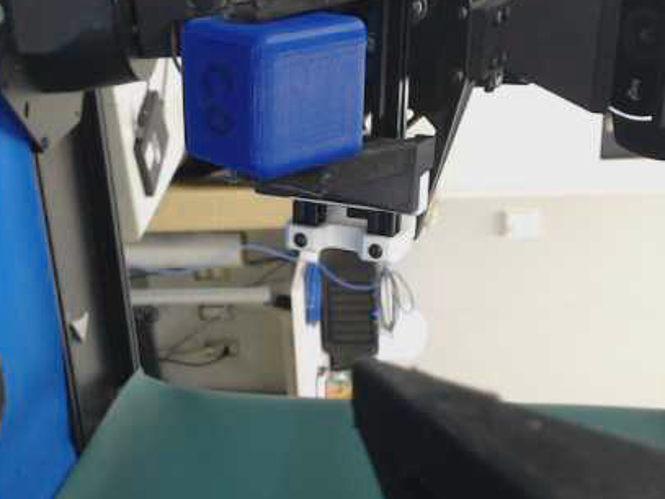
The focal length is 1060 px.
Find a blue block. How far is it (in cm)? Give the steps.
Position in the image: (273, 90)
Edges: (184, 100), (362, 94)
Apparent size = √((362 - 184)² + (100 - 94)²) = 178 px
True size ≈ 5.2 cm
Depth = focal length · true size / apparent size = 1060 · 5.2 / 178 = 31.0 cm
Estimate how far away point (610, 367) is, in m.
3.116
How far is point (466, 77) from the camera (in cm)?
38.5
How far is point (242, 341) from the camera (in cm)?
272.0
